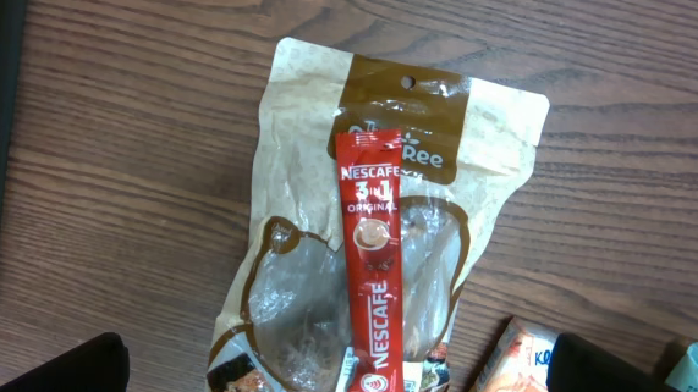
**Question:** Tool frame: the snack pouch at pixel 282,360's up/down offset from the tool axis? No need to be exact. Answer in a sentence.
**Answer:** Seen from the wrist camera, the snack pouch at pixel 282,360 sits off the gripper axis vertically, at 10 cm down.

**Question:** Tell me if the tool tip is pointed at the red Nescafe stick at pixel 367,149 with no more than 1 cm of miss.
**Answer:** no

**Question:** Tell me whether the snack pouch at pixel 282,360 is left or right of the end effector. Answer in a sentence.
**Answer:** To bring the tool in line with the snack pouch at pixel 282,360, nudge it left.

